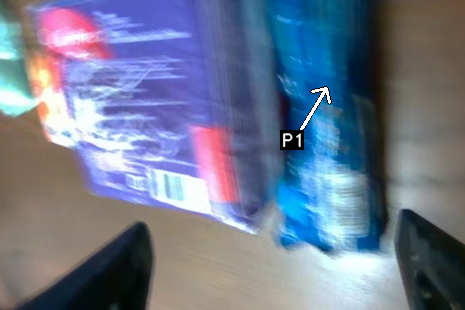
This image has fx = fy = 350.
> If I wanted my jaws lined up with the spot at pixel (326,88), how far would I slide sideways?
Right: 24 mm
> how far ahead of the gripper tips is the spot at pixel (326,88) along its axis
56 mm
